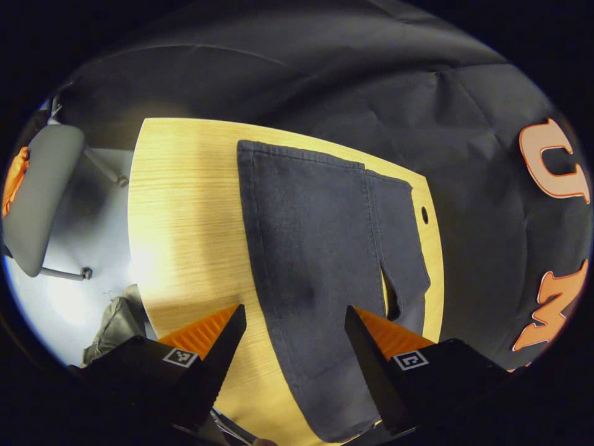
The table at (180, 205) appears at a camera distance of 6 in.
Of the jeans at (322, 247) and the spot at (379, 345), the lower depth value goes to the spot at (379, 345).
The spot at (368, 358) has a depth from the camera of 3 in.
Measured from the camera, the farther of the spot at (236, 296) and the spot at (387, 176) is the spot at (387, 176).
